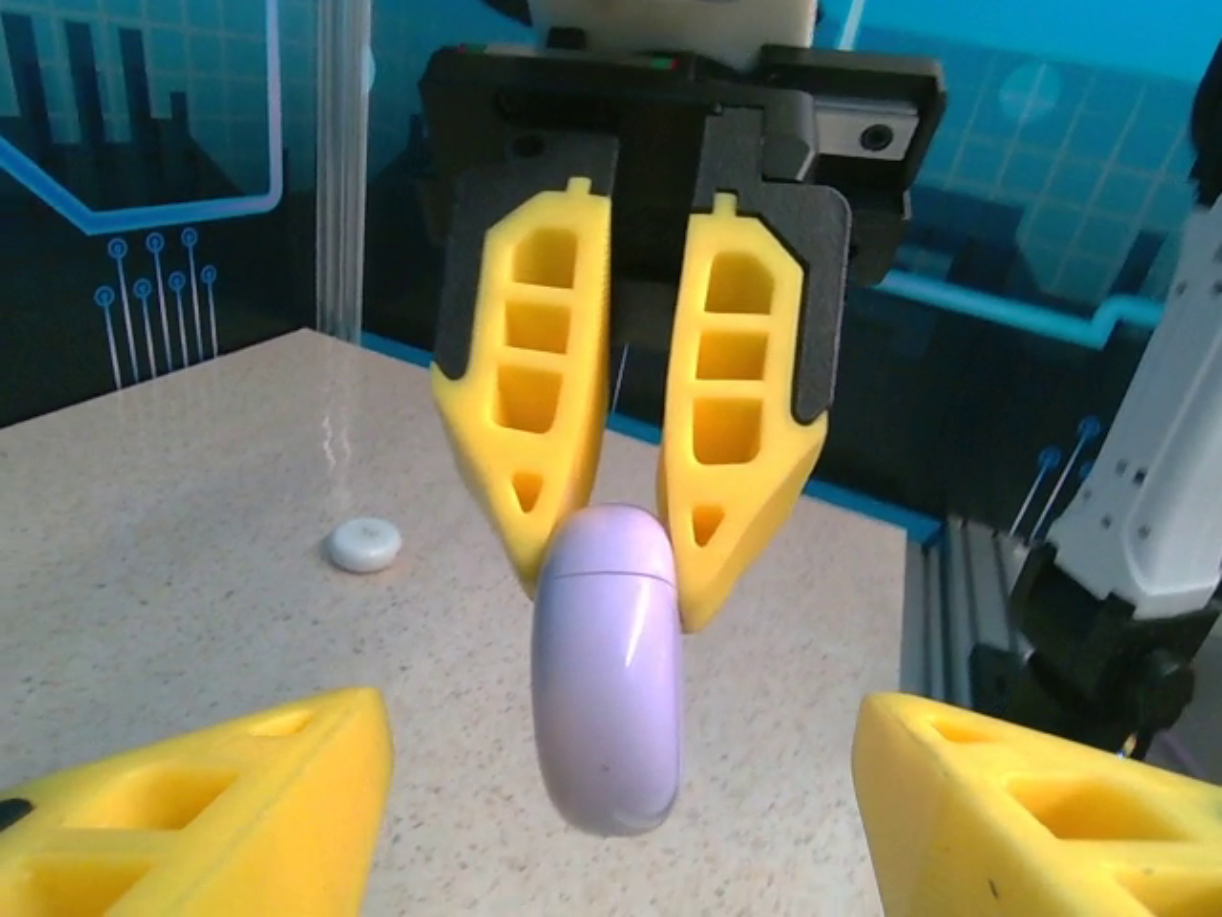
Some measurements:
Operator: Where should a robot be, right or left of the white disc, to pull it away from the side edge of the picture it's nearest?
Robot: Right.
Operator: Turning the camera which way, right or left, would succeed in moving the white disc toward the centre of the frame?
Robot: Left.
